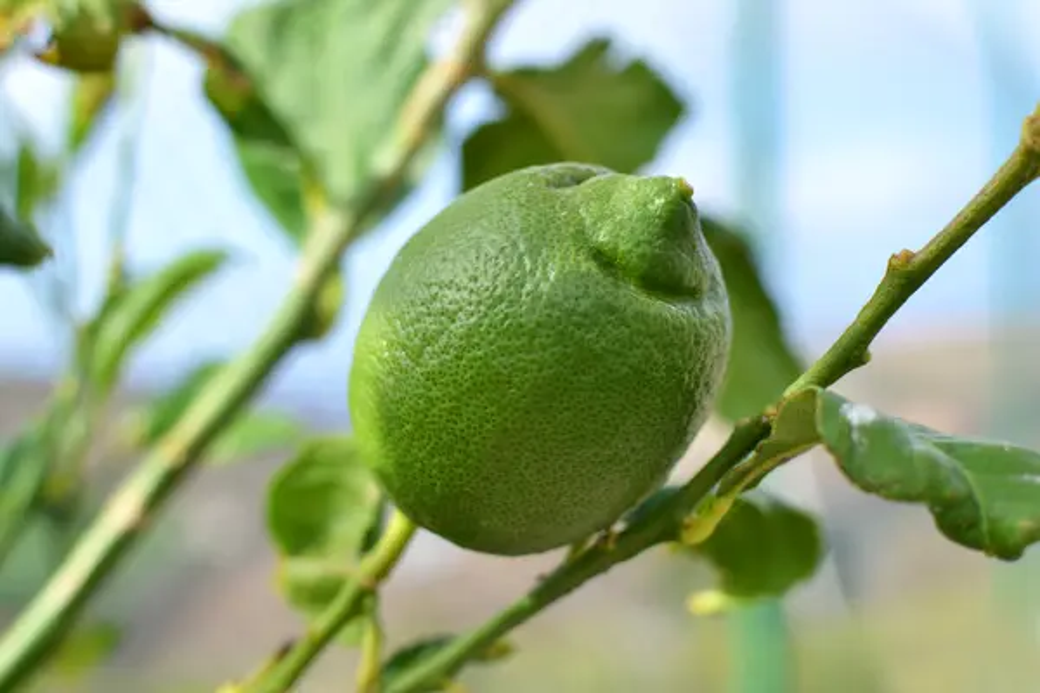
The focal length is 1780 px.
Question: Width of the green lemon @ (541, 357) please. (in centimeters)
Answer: 6.7

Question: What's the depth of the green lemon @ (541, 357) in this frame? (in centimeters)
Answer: 26.9

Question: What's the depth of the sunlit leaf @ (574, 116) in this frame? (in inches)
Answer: 17.0

